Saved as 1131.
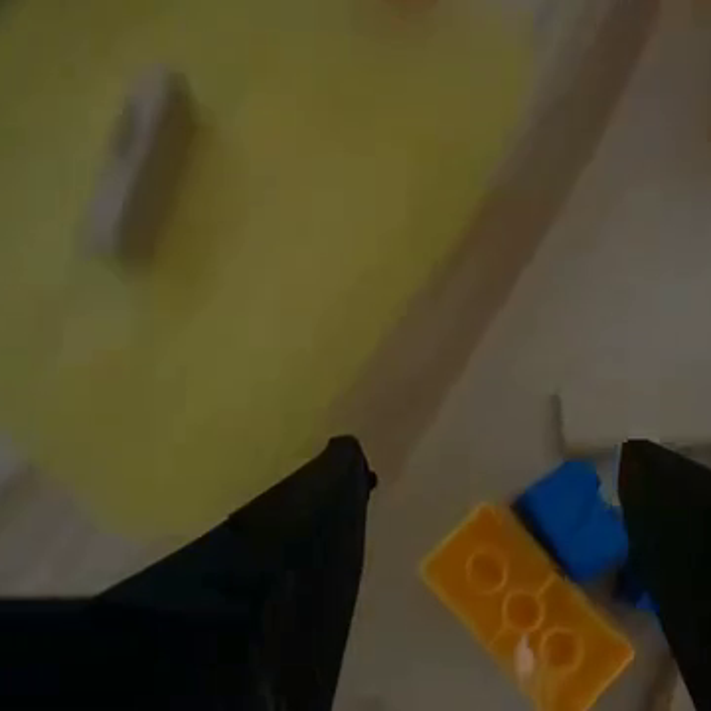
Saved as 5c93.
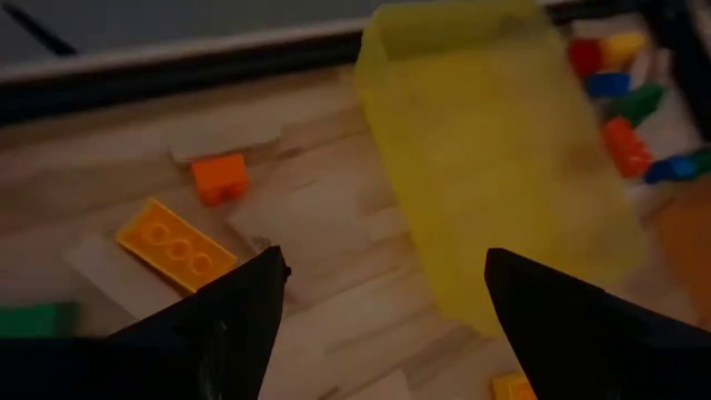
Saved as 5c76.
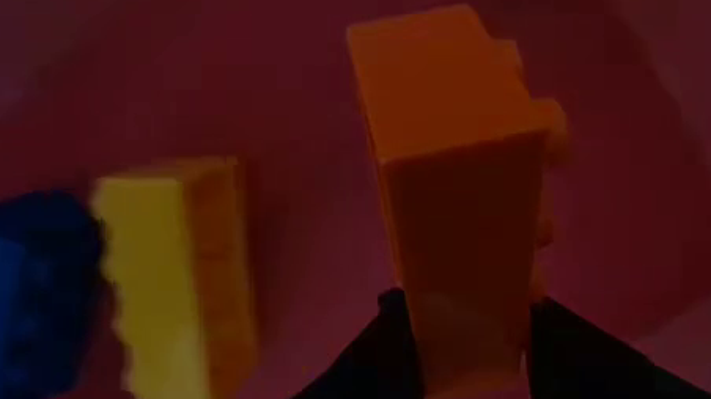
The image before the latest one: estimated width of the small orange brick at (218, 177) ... 3.3 cm
